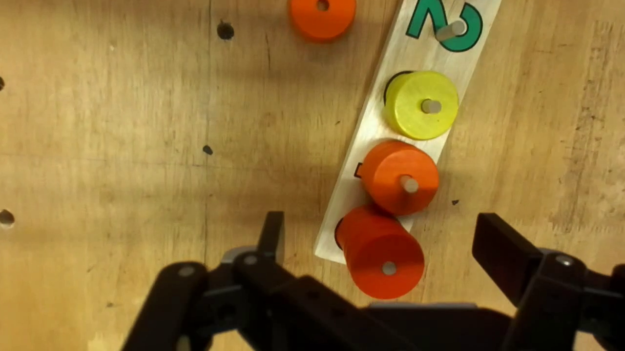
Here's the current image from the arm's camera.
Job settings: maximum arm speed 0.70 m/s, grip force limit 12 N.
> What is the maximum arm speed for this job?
0.70 m/s
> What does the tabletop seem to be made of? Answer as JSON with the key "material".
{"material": "wood"}
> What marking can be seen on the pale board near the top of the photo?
There is a green curved marking with a dark outline that looks like a number.
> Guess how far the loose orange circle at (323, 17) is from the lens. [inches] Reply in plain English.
Depth: 7.8 in.
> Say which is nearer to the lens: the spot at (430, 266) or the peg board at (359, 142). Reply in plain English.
Closer: the peg board at (359, 142)
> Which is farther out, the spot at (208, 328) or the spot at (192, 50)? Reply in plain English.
the spot at (192, 50)
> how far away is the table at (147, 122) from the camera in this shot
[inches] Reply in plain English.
Looks like 8.4 in.
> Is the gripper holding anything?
No, the gripper's jaws are open and do not appear to be holding anything.
